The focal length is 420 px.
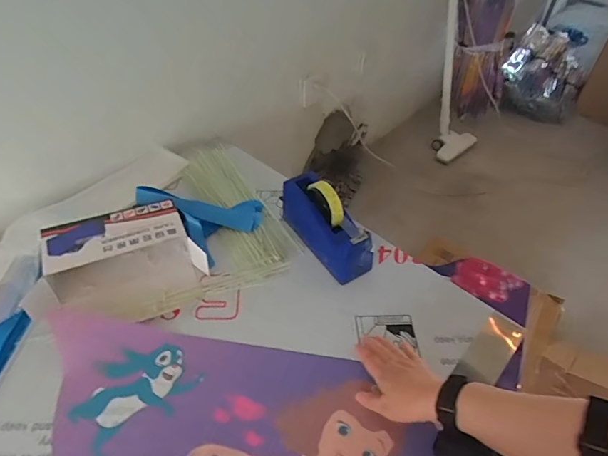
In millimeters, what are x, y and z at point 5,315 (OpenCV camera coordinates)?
(-446, 132, 658)

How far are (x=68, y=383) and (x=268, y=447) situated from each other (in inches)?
11.48

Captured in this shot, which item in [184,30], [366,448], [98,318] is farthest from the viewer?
[184,30]

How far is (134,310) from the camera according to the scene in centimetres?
71.2

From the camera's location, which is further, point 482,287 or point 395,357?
point 482,287

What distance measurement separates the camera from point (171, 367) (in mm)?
623

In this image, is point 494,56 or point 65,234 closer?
point 65,234

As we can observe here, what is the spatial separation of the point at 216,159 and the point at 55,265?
0.390 meters

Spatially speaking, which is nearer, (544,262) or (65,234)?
(65,234)

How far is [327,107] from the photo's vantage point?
51.40 inches

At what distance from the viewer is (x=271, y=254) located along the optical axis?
75.4cm

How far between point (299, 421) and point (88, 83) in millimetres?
839

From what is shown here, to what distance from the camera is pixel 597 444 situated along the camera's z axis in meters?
0.367

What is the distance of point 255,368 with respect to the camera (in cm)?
61.5

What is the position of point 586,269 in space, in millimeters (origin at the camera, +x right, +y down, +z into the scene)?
(1013, 149, 1461)

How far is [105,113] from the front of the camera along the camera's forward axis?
1.030 m

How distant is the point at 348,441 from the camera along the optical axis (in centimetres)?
55.0

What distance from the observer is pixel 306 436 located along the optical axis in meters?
0.555

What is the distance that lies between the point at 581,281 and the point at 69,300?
61.62 inches

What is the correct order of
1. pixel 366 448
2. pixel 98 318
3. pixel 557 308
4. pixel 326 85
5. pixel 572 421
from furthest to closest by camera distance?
pixel 326 85
pixel 557 308
pixel 98 318
pixel 366 448
pixel 572 421

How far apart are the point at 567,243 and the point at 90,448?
1519mm

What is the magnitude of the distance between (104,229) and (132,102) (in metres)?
0.447

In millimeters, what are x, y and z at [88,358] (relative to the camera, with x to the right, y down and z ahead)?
(-308, 187, 623)
